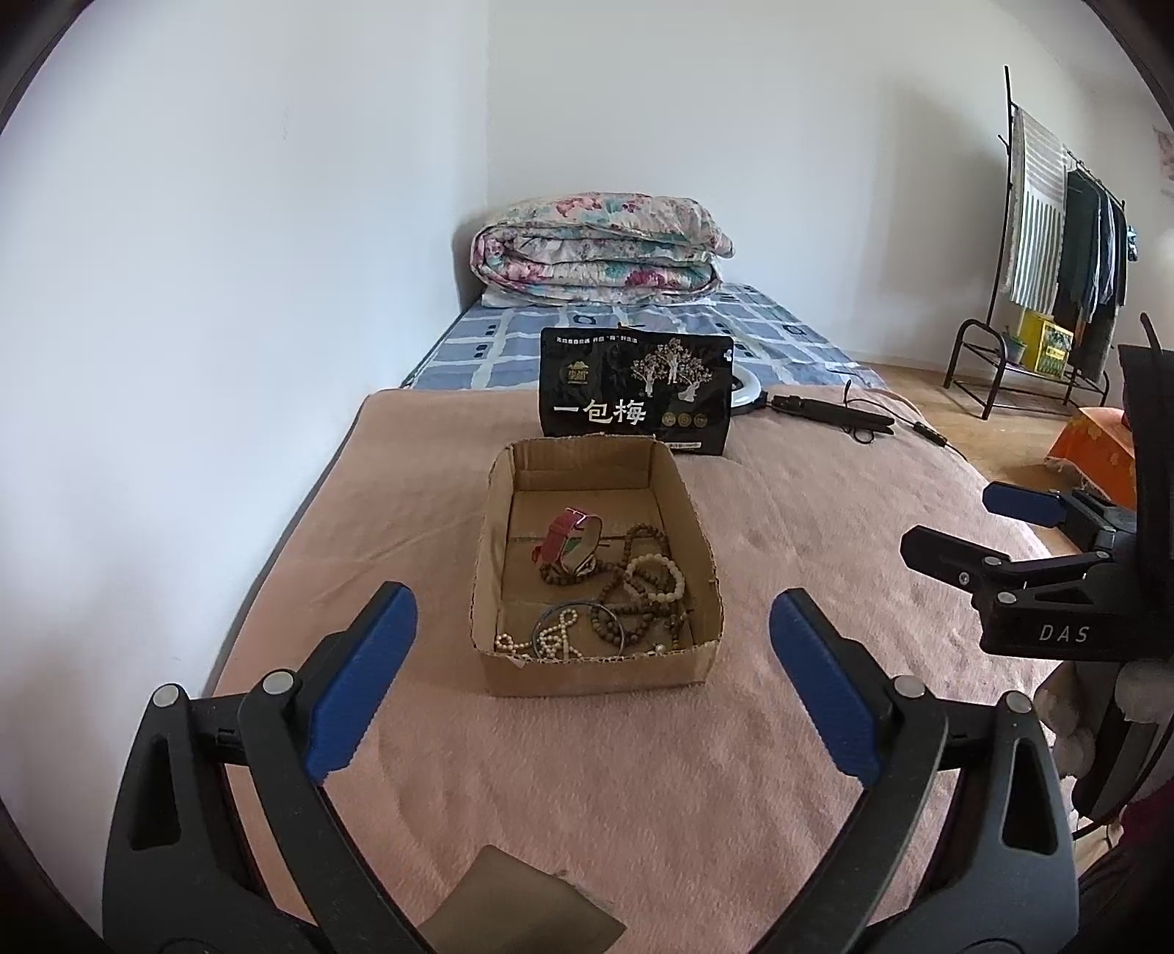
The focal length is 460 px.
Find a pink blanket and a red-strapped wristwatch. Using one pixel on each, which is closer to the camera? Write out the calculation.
Pink blanket: pixel (690, 806), depth ~ 22.6 cm
Red-strapped wristwatch: pixel (572, 538), depth ~ 38.1 cm
Compare the depths: 22.6 < 38.1
Closer: pink blanket
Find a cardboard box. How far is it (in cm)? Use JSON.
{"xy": [629, 481], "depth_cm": 49.9}
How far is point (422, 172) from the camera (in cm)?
79.2
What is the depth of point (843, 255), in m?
1.582
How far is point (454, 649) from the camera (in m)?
0.330
